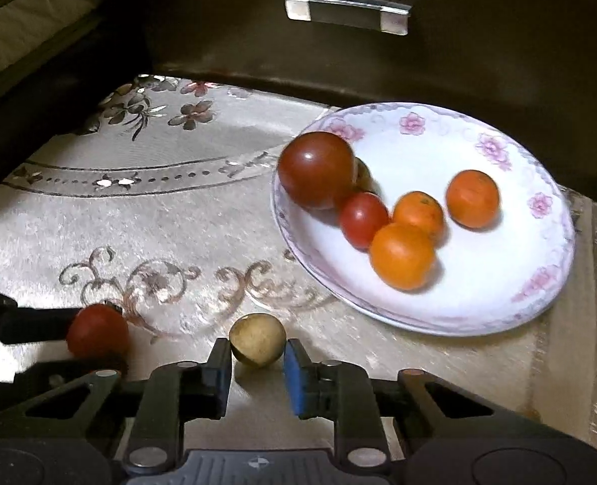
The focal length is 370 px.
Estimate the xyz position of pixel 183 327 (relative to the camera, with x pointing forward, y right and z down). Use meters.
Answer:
(0.183, -0.060, 0.044)

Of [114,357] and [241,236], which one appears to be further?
[241,236]

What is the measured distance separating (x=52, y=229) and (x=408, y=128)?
0.270 meters

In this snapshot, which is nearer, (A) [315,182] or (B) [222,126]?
(A) [315,182]

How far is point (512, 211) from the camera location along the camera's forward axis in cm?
21.3

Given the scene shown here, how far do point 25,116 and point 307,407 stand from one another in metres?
0.369

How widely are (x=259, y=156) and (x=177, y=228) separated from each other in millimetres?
84

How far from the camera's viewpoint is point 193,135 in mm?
290

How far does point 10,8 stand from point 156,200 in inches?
10.13

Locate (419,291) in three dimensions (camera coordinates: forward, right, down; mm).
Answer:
(186, 63, 25)

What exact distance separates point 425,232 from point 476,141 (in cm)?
10.4

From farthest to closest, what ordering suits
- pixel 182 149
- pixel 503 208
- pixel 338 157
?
pixel 182 149, pixel 503 208, pixel 338 157

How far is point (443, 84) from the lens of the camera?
0.249 meters

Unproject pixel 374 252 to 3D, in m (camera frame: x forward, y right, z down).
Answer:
(0.181, 0.037, 0.005)

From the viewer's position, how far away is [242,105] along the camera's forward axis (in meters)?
0.307

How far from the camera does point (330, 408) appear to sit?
92mm

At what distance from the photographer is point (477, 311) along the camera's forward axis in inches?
6.66

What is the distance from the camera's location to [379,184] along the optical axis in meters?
0.238

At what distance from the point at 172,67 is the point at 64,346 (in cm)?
30.0

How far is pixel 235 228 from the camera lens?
0.226 m

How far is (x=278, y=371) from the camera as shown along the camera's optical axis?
0.555 ft

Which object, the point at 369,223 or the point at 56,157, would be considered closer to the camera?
the point at 369,223

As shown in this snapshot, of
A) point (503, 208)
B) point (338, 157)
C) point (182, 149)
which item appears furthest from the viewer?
point (182, 149)
